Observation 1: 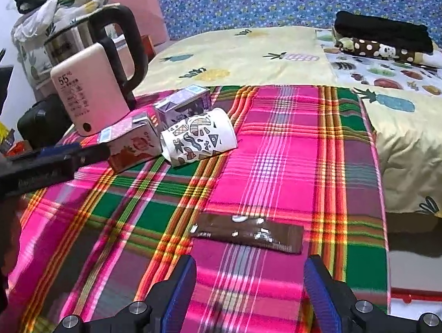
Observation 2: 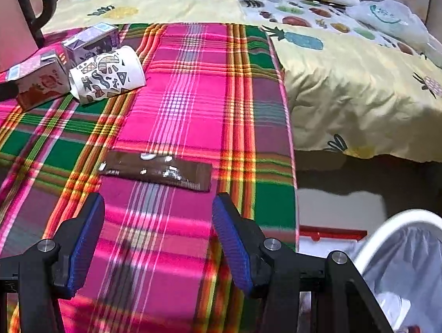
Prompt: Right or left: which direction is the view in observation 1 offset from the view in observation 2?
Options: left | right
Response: left

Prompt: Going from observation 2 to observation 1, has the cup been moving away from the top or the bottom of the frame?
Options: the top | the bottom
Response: the top

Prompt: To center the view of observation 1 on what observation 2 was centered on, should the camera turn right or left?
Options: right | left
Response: right

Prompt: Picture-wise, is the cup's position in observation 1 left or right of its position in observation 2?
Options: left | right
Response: right

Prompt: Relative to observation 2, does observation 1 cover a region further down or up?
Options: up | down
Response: up

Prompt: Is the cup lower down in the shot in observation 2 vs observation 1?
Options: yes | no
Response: no

